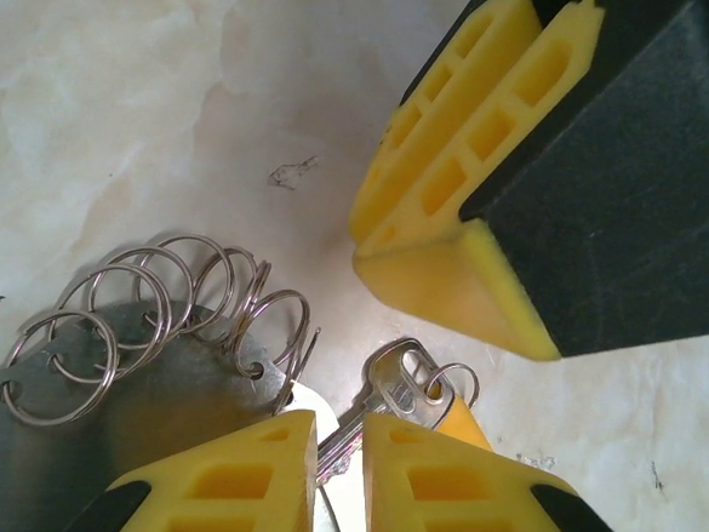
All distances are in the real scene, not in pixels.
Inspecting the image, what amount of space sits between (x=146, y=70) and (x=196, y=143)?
0.022m

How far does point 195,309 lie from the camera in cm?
11.1

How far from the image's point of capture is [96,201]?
0.346ft

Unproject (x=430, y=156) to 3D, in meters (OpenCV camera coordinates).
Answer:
(0.016, -0.024, 0.104)

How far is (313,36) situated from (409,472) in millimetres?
124

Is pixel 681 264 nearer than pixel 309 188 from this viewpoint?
Yes

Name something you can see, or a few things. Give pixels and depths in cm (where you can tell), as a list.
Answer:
- key (376, 396): 12.8 cm
- keyring (139, 318)

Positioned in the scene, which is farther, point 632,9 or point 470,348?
point 470,348

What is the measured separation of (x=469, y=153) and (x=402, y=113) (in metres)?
0.041

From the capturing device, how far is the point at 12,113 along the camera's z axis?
101mm

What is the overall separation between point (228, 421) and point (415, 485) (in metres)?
0.053

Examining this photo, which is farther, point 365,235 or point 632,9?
point 365,235

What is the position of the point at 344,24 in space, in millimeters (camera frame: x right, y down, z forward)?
(-3, -76, 149)

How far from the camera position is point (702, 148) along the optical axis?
0.062 metres

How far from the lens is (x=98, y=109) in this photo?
0.109 meters

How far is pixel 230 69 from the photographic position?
5.01 inches

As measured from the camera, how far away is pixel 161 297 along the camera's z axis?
108 millimetres

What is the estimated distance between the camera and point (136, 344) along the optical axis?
0.104 metres
